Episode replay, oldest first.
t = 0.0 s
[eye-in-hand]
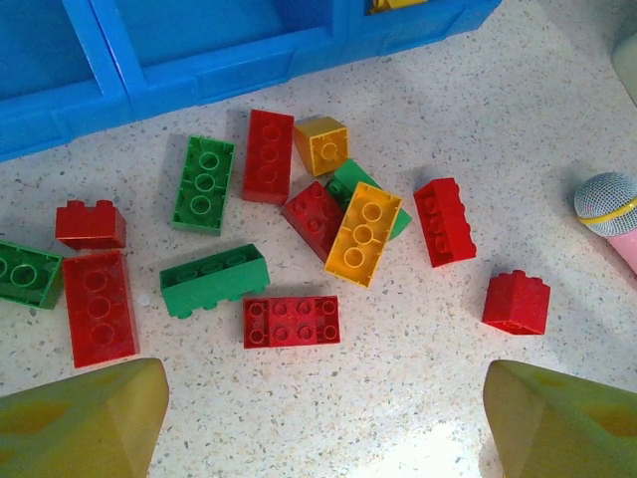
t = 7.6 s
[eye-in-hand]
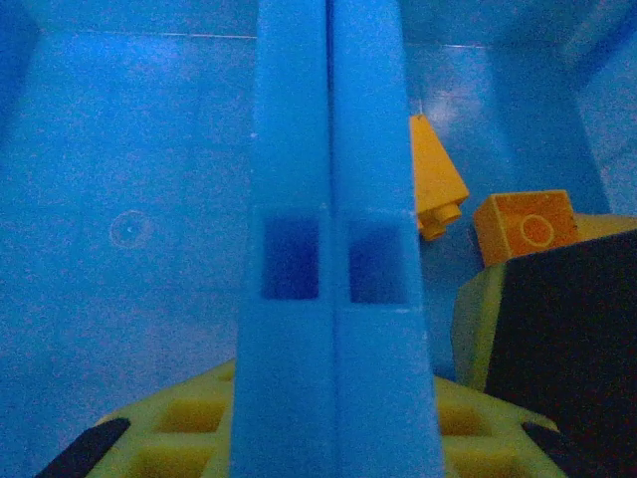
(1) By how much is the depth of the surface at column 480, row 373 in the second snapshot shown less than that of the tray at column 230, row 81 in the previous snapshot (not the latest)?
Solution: 18.5 cm
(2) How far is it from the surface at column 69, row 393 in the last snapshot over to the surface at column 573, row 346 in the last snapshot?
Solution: About 15.0 cm
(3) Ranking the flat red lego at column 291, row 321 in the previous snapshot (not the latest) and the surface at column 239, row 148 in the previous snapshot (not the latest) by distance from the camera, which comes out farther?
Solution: The surface at column 239, row 148 in the previous snapshot (not the latest)
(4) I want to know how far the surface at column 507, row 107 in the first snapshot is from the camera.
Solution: About 36.9 cm
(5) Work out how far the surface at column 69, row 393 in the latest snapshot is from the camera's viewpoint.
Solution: About 13.2 cm
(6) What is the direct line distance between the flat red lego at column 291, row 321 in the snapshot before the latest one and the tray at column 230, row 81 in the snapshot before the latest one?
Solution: About 16.5 cm
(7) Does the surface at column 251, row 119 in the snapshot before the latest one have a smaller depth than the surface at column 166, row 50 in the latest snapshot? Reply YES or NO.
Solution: NO
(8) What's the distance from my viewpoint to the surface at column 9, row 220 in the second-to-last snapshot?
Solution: About 24.4 cm
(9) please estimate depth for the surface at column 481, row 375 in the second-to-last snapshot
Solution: About 29.7 cm
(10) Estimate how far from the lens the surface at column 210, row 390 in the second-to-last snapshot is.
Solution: About 24.9 cm
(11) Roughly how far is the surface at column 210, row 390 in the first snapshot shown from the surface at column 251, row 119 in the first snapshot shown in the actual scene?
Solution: About 18.7 cm
